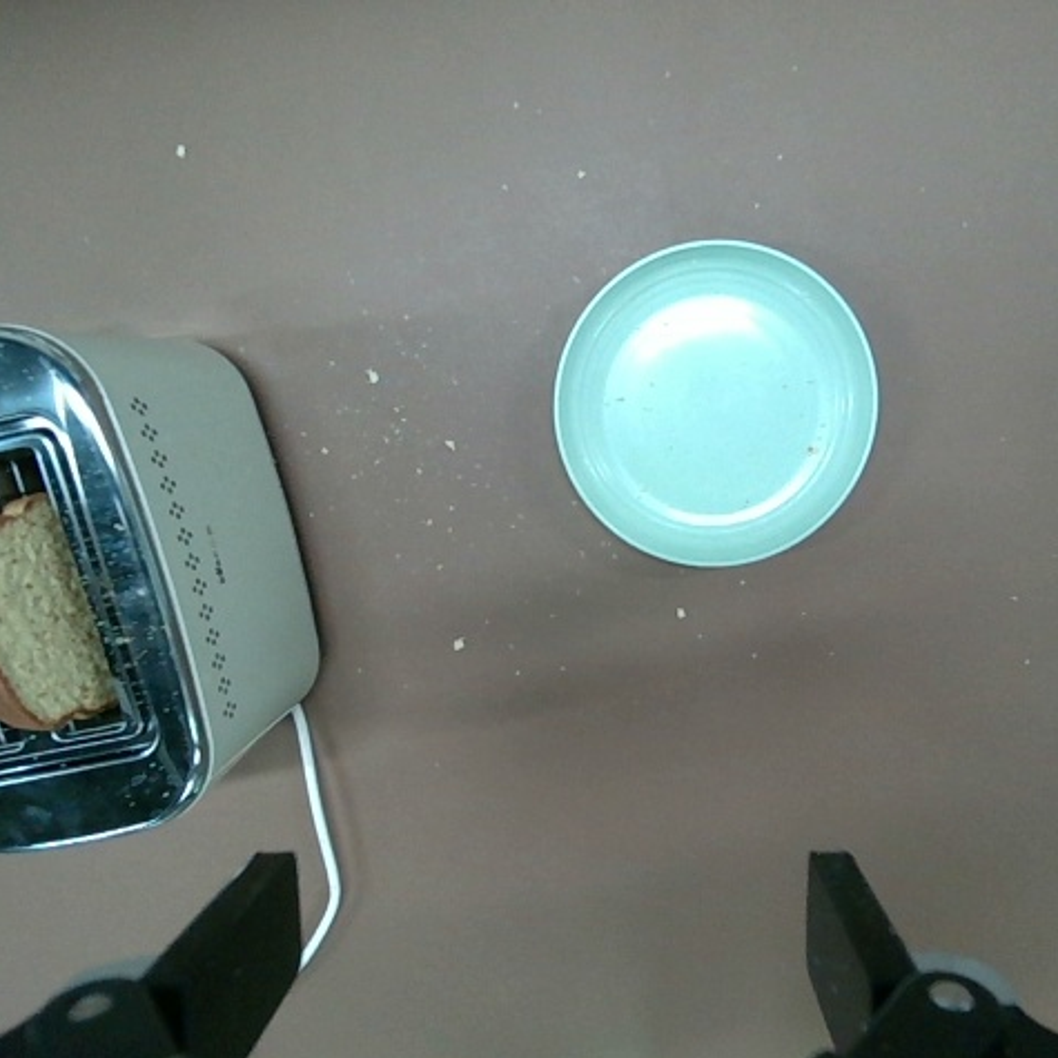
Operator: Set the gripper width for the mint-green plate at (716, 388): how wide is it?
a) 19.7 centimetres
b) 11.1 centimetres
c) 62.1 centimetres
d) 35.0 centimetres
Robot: a) 19.7 centimetres
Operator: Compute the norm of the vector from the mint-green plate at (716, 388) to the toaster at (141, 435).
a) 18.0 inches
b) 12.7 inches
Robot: b) 12.7 inches
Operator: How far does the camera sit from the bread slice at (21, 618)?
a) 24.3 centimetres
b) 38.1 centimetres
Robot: b) 38.1 centimetres
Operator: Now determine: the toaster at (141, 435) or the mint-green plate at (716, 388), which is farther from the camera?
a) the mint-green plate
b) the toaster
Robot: a) the mint-green plate
